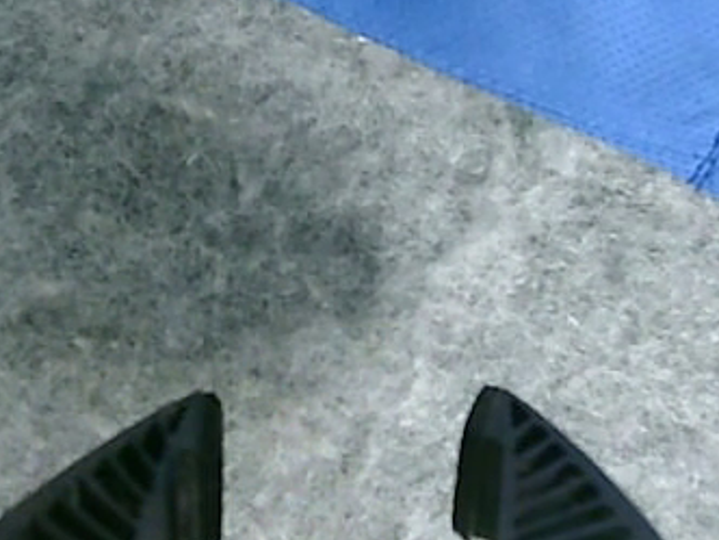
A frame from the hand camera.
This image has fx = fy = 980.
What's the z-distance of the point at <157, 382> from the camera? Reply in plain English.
The estimated depth of the point at <157, 382> from the camera is 154 millimeters.
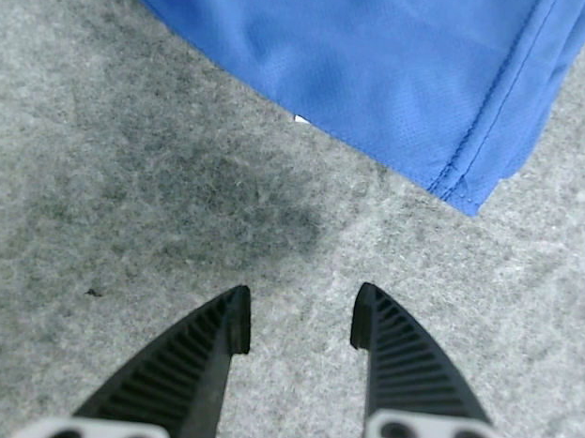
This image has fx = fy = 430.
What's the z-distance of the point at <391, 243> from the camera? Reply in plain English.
The estimated depth of the point at <391, 243> from the camera is 160 millimeters.
